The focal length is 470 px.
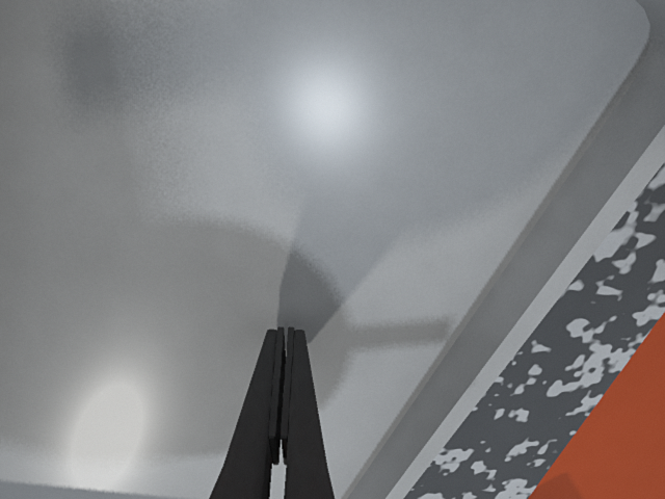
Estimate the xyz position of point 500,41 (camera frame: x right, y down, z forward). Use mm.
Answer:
(34, -43, 97)

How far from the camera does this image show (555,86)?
4.07 inches

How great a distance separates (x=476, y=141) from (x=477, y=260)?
33 mm

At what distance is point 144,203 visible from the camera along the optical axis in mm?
104

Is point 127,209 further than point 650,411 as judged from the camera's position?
No

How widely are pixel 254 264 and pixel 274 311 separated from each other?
16mm

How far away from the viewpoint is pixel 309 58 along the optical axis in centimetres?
9.3

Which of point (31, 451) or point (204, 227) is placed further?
point (31, 451)

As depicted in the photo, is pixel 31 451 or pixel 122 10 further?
pixel 31 451

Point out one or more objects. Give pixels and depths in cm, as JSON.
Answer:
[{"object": "tray", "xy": [297, 214], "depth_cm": 11.1}]

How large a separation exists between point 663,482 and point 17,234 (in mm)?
269

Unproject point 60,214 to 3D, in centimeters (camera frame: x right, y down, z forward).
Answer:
(-5.9, -0.8, 10.3)

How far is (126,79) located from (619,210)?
0.11 meters

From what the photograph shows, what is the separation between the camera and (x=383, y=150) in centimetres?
10.5

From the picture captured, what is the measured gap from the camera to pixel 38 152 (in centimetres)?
9.5

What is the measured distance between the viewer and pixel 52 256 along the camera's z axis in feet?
0.35

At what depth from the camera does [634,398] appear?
0.18 m

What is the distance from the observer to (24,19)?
8.3cm
